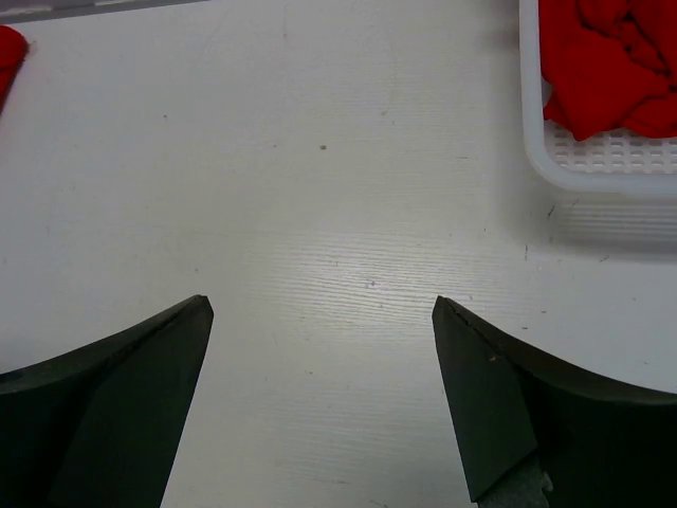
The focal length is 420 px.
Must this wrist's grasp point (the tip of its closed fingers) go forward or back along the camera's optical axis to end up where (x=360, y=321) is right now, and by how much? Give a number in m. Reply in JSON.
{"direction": "forward", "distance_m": 0.242}

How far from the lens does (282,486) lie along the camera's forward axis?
369mm

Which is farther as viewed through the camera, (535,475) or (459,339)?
(459,339)

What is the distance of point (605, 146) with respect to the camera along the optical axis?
37.9 centimetres

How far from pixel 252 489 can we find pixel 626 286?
376 mm

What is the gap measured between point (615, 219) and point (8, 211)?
67.5cm

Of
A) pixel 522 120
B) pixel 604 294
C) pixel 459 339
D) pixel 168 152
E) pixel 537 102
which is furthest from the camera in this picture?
pixel 168 152

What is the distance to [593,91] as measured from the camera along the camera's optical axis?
34.9 centimetres

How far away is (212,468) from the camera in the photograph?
0.386 m

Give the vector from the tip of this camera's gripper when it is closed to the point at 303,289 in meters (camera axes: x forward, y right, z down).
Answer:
(0.261, -0.029, 0.012)

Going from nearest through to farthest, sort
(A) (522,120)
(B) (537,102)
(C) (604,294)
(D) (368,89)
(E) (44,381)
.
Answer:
(E) (44,381)
(B) (537,102)
(C) (604,294)
(A) (522,120)
(D) (368,89)

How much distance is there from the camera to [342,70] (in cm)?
46.2

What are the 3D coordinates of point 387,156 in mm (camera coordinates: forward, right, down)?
(426, 50, -107)

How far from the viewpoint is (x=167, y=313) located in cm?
12.1

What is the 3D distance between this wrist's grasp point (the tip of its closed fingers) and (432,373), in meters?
0.250

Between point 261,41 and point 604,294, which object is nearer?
point 604,294

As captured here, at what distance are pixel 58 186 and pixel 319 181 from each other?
0.332 metres

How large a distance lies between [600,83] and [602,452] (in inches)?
15.39

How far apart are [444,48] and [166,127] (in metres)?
0.331

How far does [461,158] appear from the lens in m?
0.410

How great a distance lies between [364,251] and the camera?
1.334ft

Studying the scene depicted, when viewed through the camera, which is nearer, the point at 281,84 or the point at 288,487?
the point at 288,487

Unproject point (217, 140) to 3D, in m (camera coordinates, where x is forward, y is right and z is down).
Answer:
(0.473, -0.139, -0.138)

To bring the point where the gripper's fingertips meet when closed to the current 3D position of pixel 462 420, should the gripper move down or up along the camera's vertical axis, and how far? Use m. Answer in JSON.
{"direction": "down", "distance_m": 0.029}

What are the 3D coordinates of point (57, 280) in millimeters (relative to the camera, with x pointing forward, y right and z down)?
(472, -324, 24)

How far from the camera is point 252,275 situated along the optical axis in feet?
1.392

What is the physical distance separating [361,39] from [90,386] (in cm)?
48.1
